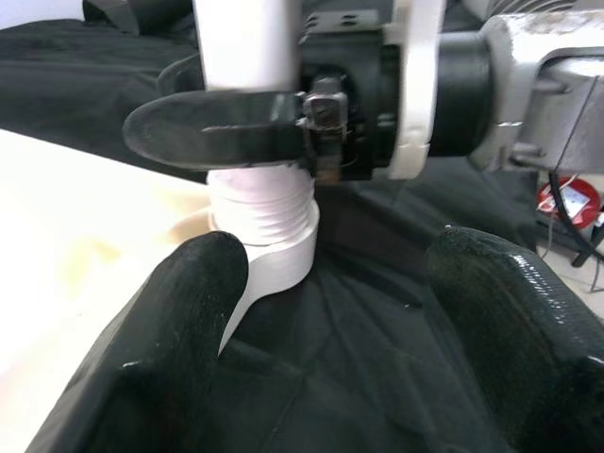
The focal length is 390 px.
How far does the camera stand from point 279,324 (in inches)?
7.87

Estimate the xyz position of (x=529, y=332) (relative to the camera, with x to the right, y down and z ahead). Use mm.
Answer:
(37, 17, 62)

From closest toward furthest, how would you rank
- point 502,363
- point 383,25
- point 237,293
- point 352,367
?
point 502,363 < point 237,293 < point 383,25 < point 352,367

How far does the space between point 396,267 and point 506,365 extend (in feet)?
0.538

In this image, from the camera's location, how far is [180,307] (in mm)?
66

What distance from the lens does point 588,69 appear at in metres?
0.116

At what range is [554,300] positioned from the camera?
6.2 centimetres

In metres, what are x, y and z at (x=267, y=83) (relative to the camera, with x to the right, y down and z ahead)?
(-0.013, -0.049, 0.131)

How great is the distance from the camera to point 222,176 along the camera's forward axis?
0.159 meters

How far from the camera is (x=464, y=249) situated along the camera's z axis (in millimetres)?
81

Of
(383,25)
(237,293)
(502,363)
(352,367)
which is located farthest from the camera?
(352,367)

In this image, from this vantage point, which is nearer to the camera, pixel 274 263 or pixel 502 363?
pixel 502 363

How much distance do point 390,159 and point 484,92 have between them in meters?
0.039

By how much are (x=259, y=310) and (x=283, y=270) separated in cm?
2.6

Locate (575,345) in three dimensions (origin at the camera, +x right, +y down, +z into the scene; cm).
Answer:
(4.0, 1.7, 5.5)

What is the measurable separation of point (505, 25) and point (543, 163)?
0.161 ft

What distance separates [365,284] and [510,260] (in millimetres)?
153

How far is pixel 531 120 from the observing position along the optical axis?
130mm

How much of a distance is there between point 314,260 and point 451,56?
13.9cm

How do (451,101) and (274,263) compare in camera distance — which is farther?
(274,263)

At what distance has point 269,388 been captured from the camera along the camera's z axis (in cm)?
17.3

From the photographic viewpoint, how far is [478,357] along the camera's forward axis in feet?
0.244
